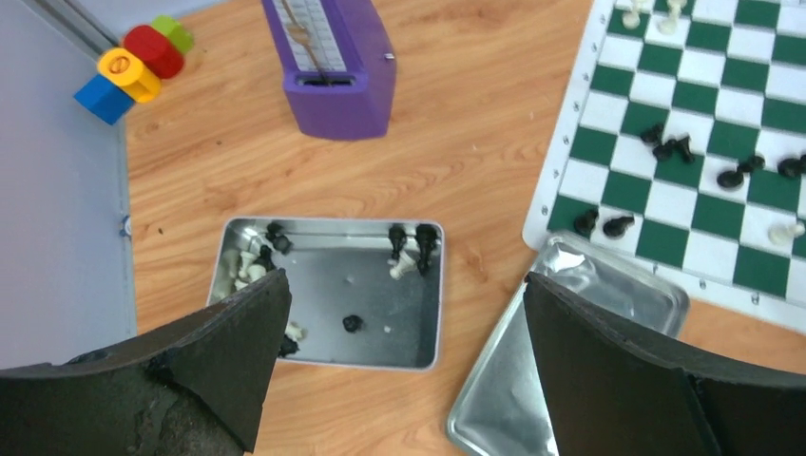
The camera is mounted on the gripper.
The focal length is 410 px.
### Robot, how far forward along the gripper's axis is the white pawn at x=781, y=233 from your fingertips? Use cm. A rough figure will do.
13 centimetres

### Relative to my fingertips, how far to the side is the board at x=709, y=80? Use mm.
282 millimetres right

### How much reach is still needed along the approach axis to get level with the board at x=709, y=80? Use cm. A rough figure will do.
27 centimetres

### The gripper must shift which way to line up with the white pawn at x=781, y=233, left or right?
right

